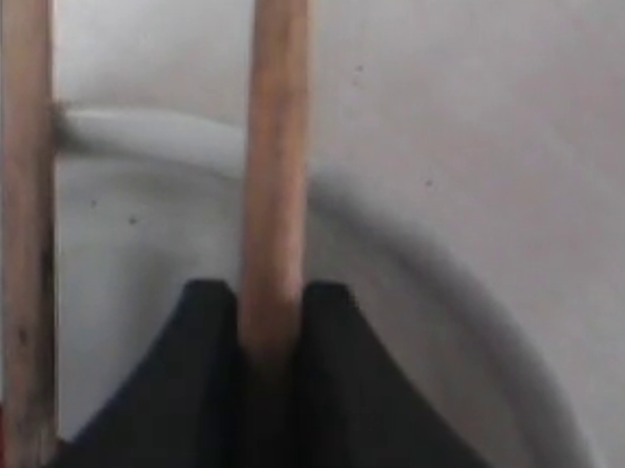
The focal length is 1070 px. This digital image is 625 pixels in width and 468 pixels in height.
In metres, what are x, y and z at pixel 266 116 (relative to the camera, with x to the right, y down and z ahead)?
(-0.005, -0.012, 0.107)

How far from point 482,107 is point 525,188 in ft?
0.050

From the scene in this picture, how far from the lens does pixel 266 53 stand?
4.21 inches

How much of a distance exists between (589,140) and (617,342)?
0.034 meters

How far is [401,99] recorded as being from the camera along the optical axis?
6.95 inches

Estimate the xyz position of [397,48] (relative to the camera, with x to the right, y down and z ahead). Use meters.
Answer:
(0.014, -0.030, 0.174)

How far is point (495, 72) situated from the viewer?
0.175m

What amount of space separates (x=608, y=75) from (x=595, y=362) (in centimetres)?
4.8

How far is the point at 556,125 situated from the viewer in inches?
6.99

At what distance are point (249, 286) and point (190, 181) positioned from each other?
59 mm

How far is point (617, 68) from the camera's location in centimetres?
17.5

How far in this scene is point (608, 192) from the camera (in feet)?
0.592

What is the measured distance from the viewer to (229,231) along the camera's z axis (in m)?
0.174

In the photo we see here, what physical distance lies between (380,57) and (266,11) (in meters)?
0.070

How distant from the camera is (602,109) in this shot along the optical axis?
177mm

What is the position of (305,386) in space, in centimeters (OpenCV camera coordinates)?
(-0.1, 1.3, 9.6)

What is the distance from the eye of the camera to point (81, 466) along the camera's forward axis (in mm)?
80
